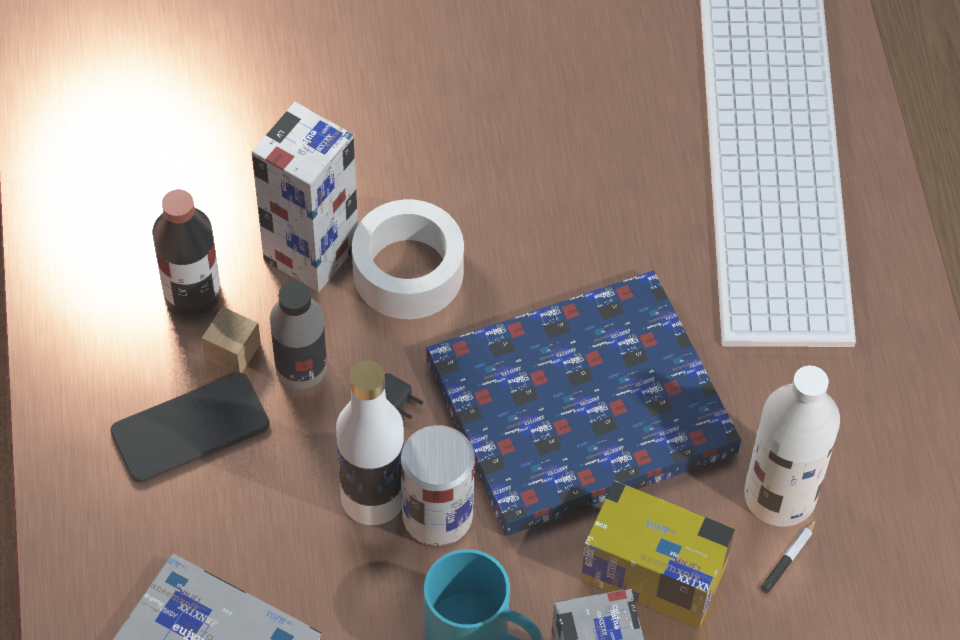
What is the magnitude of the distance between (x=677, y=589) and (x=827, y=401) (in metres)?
0.217

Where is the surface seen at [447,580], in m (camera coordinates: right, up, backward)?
(-0.029, -0.236, -2.202)

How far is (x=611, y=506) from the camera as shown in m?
2.201

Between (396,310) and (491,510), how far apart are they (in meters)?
0.230

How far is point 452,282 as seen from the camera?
2374 millimetres

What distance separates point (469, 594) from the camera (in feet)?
7.336

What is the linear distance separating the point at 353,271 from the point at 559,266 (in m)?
0.206

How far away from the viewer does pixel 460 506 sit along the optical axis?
220.6 cm

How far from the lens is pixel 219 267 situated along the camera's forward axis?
241.8 centimetres

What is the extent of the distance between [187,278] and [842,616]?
0.695m

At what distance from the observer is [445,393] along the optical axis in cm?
232.7

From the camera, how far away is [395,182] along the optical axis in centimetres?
247.4

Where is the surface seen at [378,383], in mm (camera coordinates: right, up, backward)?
(-87, -55, -2088)

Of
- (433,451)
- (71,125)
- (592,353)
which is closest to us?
(433,451)

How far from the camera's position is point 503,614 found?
84.45 inches

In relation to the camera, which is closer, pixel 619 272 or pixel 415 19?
pixel 619 272

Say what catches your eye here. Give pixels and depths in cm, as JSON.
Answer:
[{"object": "bottle", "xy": [186, 256], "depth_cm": 229.5}, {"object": "box", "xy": [306, 195], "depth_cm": 226.2}]

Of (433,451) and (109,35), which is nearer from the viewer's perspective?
(433,451)
